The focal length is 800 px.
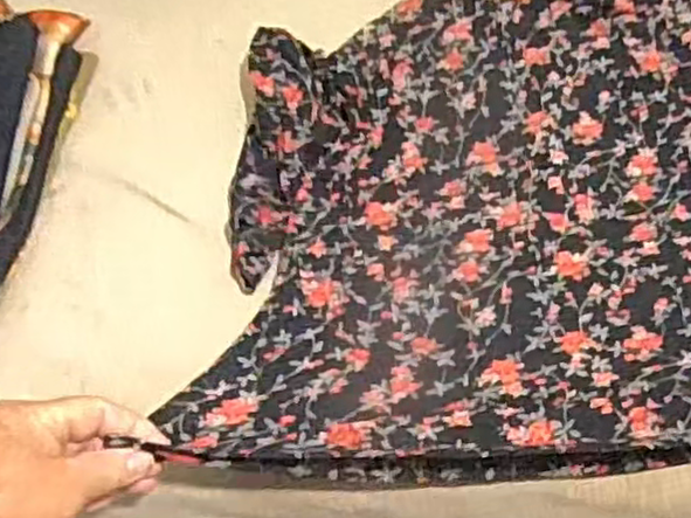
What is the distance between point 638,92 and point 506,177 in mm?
156

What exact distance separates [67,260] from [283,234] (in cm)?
17.7

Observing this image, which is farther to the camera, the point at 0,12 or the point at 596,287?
the point at 0,12

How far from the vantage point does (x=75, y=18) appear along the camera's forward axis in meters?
0.834

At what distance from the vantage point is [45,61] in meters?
0.777

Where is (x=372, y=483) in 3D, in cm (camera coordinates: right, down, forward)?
(1.9, 15.1, 54.1)

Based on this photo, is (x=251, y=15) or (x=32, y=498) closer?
(x=32, y=498)

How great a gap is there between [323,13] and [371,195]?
244 millimetres

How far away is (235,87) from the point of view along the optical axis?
795 mm

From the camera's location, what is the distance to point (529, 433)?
1.651ft

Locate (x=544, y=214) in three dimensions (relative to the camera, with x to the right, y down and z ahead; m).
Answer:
(0.165, -0.038, 0.655)

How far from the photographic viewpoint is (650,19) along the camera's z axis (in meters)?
0.740

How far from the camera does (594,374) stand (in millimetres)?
541

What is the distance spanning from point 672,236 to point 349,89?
31.8 centimetres

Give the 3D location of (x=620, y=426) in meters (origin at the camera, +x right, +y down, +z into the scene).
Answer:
(0.180, 0.110, 0.499)

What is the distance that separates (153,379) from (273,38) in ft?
1.013

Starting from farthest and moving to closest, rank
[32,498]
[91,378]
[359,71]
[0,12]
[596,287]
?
[0,12] > [359,71] > [91,378] > [596,287] > [32,498]

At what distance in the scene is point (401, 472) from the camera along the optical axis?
0.544 m

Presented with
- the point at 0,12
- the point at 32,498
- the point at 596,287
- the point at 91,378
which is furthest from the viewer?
the point at 0,12

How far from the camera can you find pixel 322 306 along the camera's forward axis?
63.1 centimetres

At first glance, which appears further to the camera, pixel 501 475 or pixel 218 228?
pixel 218 228

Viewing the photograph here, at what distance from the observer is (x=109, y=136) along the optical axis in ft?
2.573

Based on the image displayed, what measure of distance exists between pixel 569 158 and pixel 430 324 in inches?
7.97
